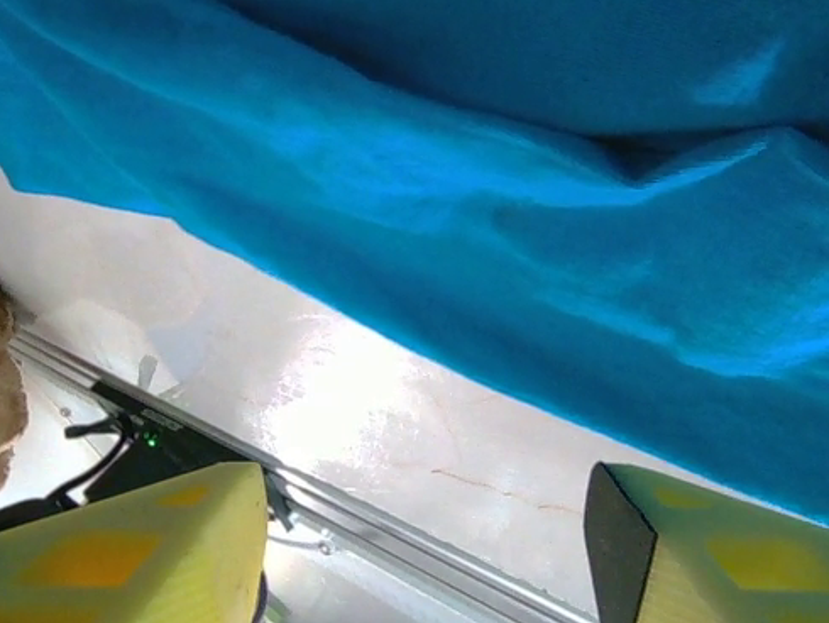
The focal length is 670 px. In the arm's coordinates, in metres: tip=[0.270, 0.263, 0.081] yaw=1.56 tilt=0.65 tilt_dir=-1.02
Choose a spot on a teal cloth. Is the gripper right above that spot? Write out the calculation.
Teal cloth: pixel (740, 307)
Where the gripper would land: (594, 248)
Error right in the image ≈ 0.028 m
Error up in the image ≈ 0.001 m
Image right, in the arm's axes = (cos(yaw), sin(yaw)) = (cos(1.56), sin(1.56)) = (0.011, 1.000)
Image up, in the arm's axes = (-sin(yaw), cos(yaw)) = (-1.000, 0.011)
Move = error right × image right + error up × image up = 0.028 × (0.011, 1.000) + 0.001 × (-1.000, 0.011) = (-0.001, 0.028) m
Goal = tip + move = (0.270, 0.263) + (-0.001, 0.028) = (0.269, 0.291) m
Length of the move = √((-0.001)² + 0.028²) = 0.028 m
Lined up (within 0.02 m)? 0.028 ≥ 0.02, so no
